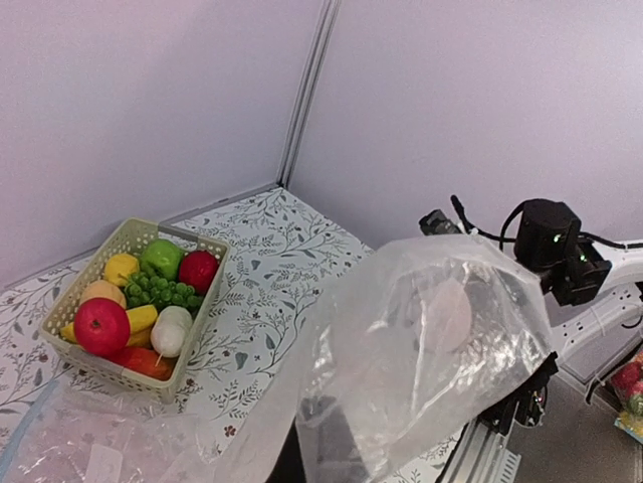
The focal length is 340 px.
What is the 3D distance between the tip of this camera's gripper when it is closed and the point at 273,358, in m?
0.456

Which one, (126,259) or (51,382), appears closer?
(51,382)

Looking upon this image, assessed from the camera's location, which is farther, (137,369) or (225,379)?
(225,379)

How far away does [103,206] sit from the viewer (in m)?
0.570

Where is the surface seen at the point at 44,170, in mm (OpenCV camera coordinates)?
(-449, -109, 432)

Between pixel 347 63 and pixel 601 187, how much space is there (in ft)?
2.102

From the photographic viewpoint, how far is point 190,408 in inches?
16.34

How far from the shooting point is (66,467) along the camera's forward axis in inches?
9.54

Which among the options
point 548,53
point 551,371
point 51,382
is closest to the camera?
point 51,382

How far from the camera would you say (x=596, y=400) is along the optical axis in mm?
579

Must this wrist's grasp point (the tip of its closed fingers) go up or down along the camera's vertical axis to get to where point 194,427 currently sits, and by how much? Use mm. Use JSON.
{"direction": "down", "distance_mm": 204}

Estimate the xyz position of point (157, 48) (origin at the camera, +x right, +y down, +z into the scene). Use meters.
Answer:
(-0.276, -0.322, 0.482)

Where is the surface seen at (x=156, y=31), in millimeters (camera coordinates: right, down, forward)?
(-272, -345, 461)

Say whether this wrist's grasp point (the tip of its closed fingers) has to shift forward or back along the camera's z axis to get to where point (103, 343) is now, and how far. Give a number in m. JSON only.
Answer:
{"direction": "forward", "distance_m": 0.248}

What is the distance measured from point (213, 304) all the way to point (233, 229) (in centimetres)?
22.3

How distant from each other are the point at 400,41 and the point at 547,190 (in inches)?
17.75

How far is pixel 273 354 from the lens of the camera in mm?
529

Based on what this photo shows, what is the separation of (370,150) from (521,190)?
0.373 meters

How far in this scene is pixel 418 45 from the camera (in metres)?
0.648

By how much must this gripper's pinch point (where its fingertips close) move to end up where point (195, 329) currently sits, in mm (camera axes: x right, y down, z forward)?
(-166, 72, 338)

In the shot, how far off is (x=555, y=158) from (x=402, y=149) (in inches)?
13.65

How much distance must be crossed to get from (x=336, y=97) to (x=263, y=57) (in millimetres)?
221

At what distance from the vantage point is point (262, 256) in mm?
711

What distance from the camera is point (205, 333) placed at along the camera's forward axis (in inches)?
20.54

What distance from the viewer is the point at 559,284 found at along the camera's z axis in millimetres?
331

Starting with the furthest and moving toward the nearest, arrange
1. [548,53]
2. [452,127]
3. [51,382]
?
[452,127], [548,53], [51,382]
